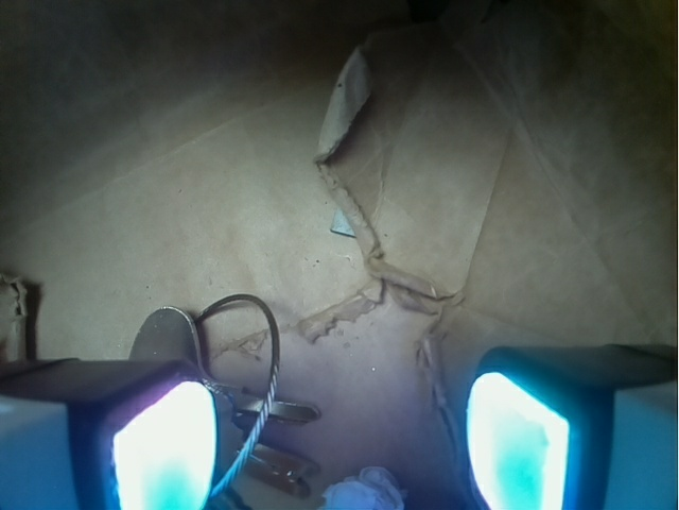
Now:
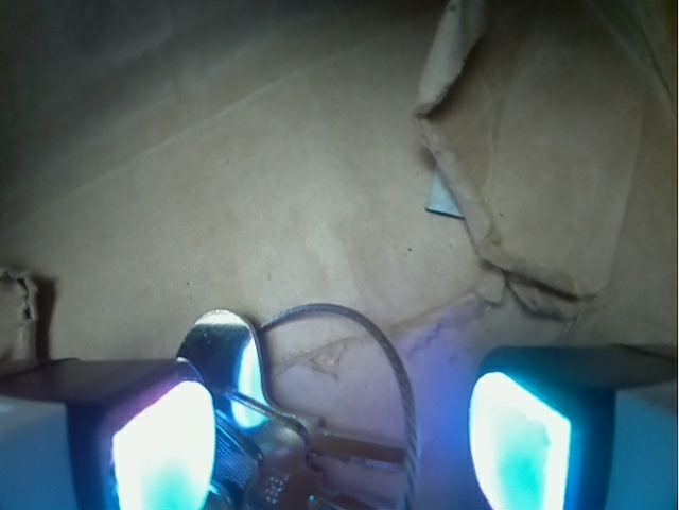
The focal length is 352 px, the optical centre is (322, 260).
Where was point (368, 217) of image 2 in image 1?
[287, 236]
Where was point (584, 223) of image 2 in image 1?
[447, 242]
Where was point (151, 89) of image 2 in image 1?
[118, 130]
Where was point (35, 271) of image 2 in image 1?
[25, 277]
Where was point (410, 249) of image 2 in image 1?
[317, 261]
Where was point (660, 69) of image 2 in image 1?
[524, 116]
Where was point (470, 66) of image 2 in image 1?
[361, 122]
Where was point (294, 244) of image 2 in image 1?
[230, 257]
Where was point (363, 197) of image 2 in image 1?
[283, 220]
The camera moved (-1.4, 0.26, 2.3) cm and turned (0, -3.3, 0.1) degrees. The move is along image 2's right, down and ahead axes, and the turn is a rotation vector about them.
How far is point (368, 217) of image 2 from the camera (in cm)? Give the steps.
Same point in image 1: (287, 236)
Lens distortion: small
With the camera's turn undone = (287, 236) rotated by (0, 3.3, -0.1) degrees = (307, 236)
Parallax in x = 307 − 368 = -61 px
Pixels from centre = 307 − 322 = -15 px
Depth = (focal length × move right − pixels from centre × move ahead) / parallax = (352 × (-1.4) − (-15) × 2.3) / (-61) = (-492.8 − (-34.5)) / (-61) = -458.3 / (-61) = 7.5 cm
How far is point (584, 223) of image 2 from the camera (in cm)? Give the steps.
Same point in image 1: (447, 242)
Lens distortion: too large to triangulate
Estimated depth ≈ 6.7 cm
